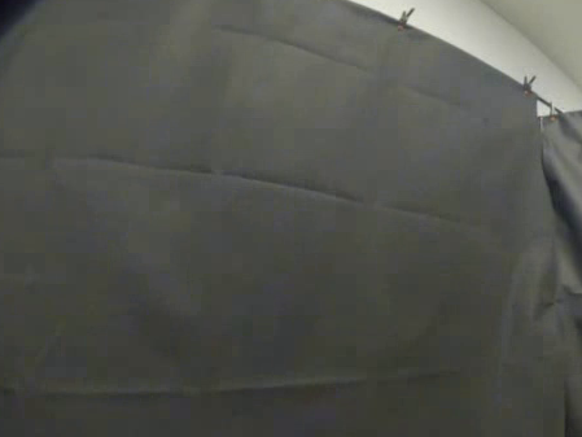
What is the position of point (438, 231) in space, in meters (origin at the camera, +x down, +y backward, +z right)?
(0.040, -1.160, 0.430)

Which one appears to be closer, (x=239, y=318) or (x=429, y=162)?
(x=239, y=318)

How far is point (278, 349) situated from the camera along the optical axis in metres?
0.900

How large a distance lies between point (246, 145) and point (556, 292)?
3.371 feet

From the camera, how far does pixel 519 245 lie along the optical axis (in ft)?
4.028

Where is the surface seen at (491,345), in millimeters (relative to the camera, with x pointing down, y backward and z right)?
(425, -1059, 580)

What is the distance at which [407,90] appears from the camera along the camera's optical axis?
1.327 meters

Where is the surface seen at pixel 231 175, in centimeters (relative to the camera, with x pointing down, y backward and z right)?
(-11.9, -102.1, -15.3)

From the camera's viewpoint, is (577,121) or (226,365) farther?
(577,121)

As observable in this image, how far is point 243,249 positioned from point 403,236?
44.8 cm

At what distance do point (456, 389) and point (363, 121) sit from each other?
0.923m

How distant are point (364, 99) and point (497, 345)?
0.960m

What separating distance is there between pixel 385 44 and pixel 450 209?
0.732 metres

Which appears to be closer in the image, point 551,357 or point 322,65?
point 551,357

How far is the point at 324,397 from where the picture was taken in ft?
2.892

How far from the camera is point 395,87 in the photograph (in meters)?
1.313

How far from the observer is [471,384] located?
38.93 inches

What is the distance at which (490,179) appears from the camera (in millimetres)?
1311

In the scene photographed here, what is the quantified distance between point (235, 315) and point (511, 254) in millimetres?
911

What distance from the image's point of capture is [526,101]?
61.52 inches

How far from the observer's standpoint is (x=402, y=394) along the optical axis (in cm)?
93.1
